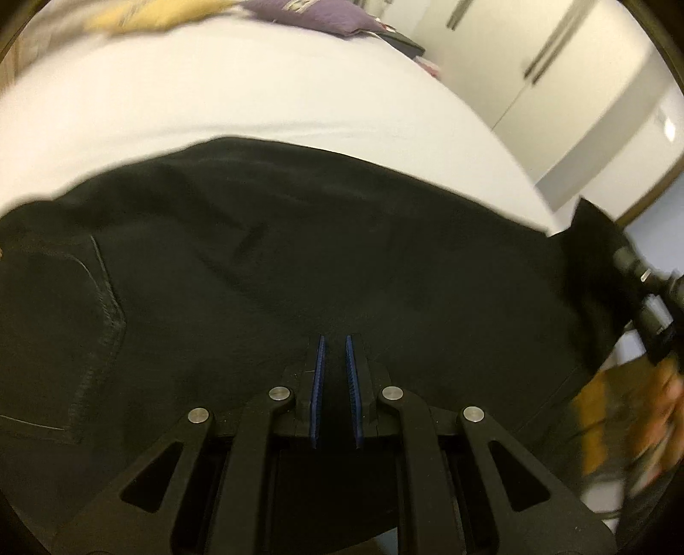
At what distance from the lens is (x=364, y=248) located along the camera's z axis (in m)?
0.181

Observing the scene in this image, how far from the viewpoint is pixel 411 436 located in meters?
0.060

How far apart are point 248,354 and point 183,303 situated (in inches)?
2.13

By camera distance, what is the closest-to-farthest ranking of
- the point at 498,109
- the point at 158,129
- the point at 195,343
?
1. the point at 195,343
2. the point at 158,129
3. the point at 498,109

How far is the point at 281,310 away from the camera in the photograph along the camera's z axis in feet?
0.496

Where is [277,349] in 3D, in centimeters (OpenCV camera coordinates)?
(-3.0, 3.7, 13.7)

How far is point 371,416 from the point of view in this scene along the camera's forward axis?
74 millimetres

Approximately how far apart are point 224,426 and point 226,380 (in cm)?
6.1

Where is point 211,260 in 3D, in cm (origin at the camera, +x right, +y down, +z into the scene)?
(-8.0, -1.3, 16.0)

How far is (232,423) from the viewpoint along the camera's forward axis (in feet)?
0.229

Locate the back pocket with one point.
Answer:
(56,320)

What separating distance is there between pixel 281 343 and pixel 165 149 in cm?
23.7

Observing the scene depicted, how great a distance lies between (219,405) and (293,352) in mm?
49

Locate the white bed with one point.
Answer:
(213, 94)

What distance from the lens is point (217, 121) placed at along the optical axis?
243 mm

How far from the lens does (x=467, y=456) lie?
2.13 inches

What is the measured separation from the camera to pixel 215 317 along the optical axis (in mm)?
144

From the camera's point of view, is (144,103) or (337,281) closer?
(337,281)

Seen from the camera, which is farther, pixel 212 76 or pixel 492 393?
pixel 212 76
